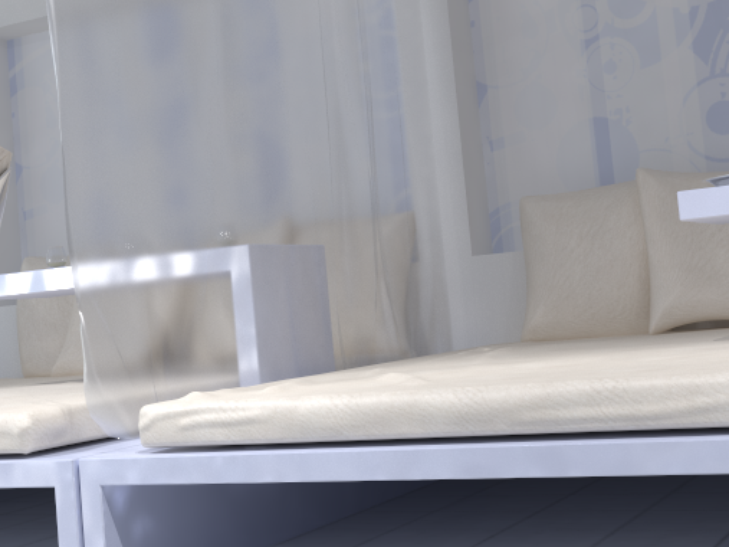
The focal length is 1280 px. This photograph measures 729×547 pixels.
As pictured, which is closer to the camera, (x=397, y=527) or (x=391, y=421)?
(x=391, y=421)

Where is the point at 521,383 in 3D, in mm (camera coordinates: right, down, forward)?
(272, 190, 2232)

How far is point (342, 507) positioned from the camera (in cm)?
348

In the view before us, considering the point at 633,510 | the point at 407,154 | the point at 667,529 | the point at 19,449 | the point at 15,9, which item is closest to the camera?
the point at 19,449

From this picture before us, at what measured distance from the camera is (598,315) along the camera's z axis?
4.02 meters

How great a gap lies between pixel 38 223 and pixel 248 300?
255 cm

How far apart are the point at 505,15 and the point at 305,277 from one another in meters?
1.53

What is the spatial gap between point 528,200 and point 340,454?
82.4 inches

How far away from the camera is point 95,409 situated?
2.65 meters

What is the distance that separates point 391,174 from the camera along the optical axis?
4100mm

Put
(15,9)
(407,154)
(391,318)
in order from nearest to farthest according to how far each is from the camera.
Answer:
(391,318)
(407,154)
(15,9)

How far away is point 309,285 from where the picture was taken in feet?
11.6

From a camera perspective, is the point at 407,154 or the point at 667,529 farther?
the point at 407,154

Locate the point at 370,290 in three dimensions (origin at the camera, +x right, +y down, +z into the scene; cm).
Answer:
(2, 5, 385)

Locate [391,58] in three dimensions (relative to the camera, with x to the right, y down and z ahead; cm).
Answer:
(9, -71, 417)

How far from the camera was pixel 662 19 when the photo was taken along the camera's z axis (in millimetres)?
4278

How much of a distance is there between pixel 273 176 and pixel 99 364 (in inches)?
36.4

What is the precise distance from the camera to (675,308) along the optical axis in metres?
3.82

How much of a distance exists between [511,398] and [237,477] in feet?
1.88

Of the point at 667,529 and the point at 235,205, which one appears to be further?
the point at 235,205

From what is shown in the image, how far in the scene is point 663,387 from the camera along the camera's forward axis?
210 centimetres

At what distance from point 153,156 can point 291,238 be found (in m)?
0.62

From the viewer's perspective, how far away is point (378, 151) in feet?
13.2
